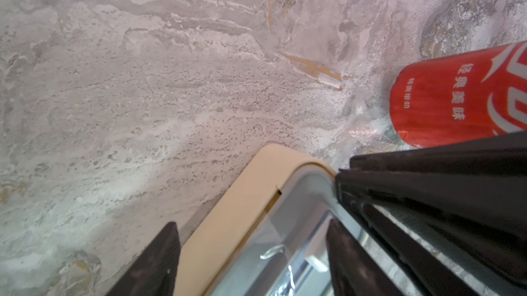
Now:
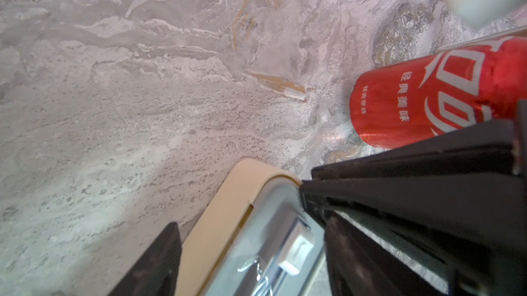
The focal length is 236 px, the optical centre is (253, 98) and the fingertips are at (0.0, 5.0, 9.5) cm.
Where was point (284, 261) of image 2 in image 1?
[312, 254]
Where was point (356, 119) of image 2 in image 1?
[395, 114]
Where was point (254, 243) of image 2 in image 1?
[280, 231]
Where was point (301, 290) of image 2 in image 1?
[326, 287]
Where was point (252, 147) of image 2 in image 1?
[280, 132]
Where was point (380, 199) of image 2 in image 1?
[445, 197]
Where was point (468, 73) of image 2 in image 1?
out of view
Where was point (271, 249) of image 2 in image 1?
[297, 240]
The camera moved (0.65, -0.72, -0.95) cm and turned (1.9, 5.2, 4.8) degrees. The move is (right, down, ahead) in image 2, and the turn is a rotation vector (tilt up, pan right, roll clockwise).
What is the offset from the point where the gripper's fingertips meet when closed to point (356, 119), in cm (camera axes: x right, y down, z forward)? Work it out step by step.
In image 1: (395, 114)
Lens distortion: small
Corrected for the turn = (395, 114) rotated by (-1.9, -5.2, -4.8) degrees = (369, 110)
Parallax in x = 369 − 356 = 13 px
Pixels from centre = 369 − 253 = 116 px
Depth = (focal length × move right − pixels from centre × move ahead) ÷ parallax = (236 × 0.65 − 116 × (-0.95)) ÷ 13 = (153.4 − (-110.2)) ÷ 13 = 263.6 ÷ 13 = 20.3 cm
Right of the camera = (x − centre x) × depth ÷ focal length = (356 − 253) × 20.3 ÷ 236 = 8.9 cm
Down from the camera = (y − centre y) × depth ÷ focal length = (119 − 98) × 20.3 ÷ 236 = 1.8 cm
Offset = (right, down, depth) − fingertips = (8.9, 1.8, 20.3) − (0.0, 5.0, 9.5) = (8.9, -3.2, 10.8) cm
If I closed now, would that point be between the fingertips? no
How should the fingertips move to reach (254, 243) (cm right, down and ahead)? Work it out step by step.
In image 1: (280, 231)
Lens distortion: small
Corrected for the turn = (280, 231) rotated by (-1.9, -5.2, -4.8) degrees = (270, 238)
Parallax in x = 270 − 254 = 16 px
Pixels from centre = 270 − 253 = 17 px
Depth = (focal length × move right − pixels from centre × move ahead) ÷ parallax = (236 × 0.65 − 17 × (-0.95)) ÷ 16 = (153.4 − (-16.15)) ÷ 16 = 169.55 ÷ 16 = 10.6 cm
Right of the camera ≈ 0.0 cm
Down from the camera ≈ 6.2 cm
Offset = (right, down, depth) − fingertips = (0.0, 6.2, 10.6) − (0.0, 5.0, 9.5) = (0.0, 1.2, 1.1) cm
If I closed now, would that point be between the fingertips? maybe
